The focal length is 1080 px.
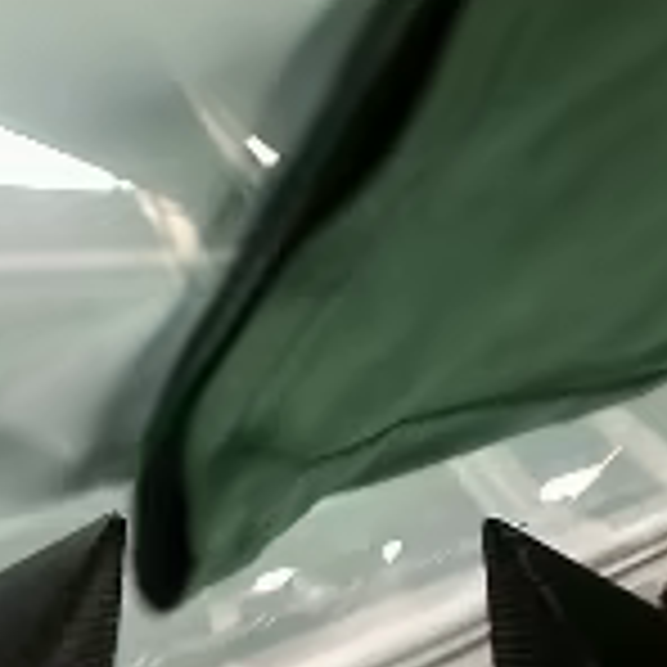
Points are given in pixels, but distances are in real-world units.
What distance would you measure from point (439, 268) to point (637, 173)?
1.92 inches

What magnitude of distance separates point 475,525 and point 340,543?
7.0 cm

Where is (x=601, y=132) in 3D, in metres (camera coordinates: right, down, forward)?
(0.047, -0.035, 0.194)

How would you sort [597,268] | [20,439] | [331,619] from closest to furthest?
[20,439] < [597,268] < [331,619]

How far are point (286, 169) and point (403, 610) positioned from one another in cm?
21.9

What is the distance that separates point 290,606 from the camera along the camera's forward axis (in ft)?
0.903

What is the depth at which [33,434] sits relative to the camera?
0.160 metres

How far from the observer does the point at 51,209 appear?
13.0 centimetres

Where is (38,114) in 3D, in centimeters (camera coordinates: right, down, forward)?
(-3.2, -2.4, 11.9)

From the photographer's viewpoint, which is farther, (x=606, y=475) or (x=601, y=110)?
(x=606, y=475)

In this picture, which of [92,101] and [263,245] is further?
[263,245]

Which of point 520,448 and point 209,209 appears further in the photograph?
point 520,448

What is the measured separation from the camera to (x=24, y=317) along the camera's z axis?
0.141m

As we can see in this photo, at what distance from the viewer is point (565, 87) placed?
0.177 m

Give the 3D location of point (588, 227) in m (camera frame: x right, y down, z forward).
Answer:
(0.051, -0.021, 0.218)

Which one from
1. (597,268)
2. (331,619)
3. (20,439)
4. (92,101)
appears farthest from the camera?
(331,619)

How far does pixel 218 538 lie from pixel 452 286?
6.9 centimetres

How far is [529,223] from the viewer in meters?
0.202

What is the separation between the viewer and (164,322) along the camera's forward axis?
0.159m

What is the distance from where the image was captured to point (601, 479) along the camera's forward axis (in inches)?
14.25

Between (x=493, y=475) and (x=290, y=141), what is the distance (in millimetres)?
167

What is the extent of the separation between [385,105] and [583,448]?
0.195m

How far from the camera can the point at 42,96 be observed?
118mm
